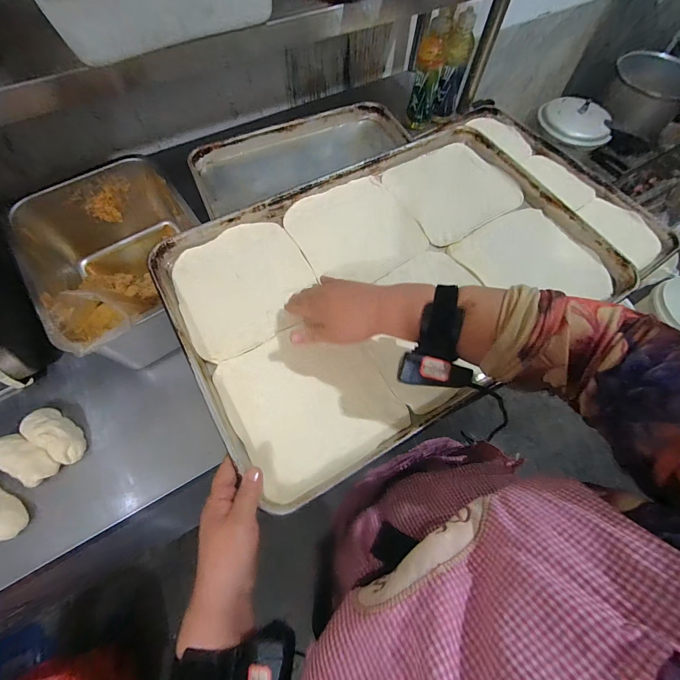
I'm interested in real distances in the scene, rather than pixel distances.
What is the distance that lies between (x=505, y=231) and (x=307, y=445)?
45.0 cm

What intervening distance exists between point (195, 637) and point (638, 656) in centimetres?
29.9

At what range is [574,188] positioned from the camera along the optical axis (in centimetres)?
82.7

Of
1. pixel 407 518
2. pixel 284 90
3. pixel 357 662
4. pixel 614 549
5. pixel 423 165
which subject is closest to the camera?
pixel 614 549

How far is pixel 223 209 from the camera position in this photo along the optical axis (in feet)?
1.89

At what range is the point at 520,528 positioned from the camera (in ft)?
0.74

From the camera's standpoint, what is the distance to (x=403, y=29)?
95.9 centimetres

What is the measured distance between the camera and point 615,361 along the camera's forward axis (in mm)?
244

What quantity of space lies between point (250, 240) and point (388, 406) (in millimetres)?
322

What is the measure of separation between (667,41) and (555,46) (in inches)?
34.48

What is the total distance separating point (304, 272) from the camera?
1.575 feet

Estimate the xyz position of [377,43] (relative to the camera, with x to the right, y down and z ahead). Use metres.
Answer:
(0.111, -0.879, 0.966)

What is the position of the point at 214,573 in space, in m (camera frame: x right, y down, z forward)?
(-0.109, 0.202, 0.283)

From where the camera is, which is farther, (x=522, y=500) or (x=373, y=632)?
(x=522, y=500)

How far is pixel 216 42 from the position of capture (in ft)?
2.50

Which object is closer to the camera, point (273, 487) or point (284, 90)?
point (273, 487)

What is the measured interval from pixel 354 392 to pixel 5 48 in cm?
72.5

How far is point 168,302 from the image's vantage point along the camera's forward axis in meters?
0.43

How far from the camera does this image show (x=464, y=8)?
2.393ft

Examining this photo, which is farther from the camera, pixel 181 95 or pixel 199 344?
pixel 181 95

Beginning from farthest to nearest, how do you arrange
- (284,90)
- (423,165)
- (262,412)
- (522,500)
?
(284,90), (423,165), (262,412), (522,500)

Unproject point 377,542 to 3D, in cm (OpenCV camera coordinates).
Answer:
(3.6, 19.4, 31.2)

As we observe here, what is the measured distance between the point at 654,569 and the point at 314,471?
0.28 metres
